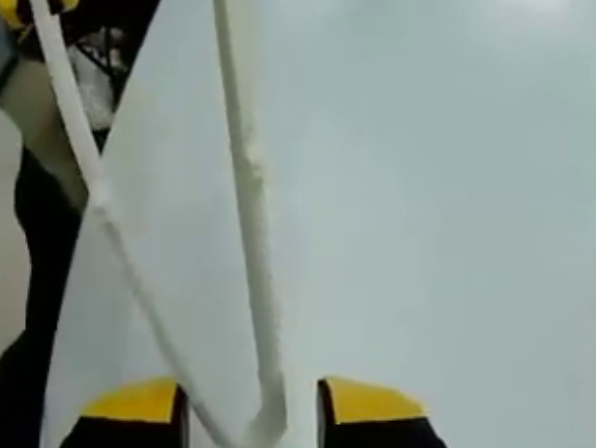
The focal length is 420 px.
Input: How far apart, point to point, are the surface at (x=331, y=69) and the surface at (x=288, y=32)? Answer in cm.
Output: 7.4
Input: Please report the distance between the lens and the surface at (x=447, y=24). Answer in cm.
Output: 41.9
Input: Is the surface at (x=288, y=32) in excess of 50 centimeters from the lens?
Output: nope
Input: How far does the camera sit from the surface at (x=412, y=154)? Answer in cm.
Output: 31.2
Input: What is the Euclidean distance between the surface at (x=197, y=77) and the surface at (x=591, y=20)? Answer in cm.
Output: 60.5
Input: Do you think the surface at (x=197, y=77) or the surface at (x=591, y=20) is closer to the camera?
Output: surface at (x=197, y=77)
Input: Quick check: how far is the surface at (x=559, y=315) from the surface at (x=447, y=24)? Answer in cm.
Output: 33.9
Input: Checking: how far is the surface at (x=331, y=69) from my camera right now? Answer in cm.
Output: 36.2
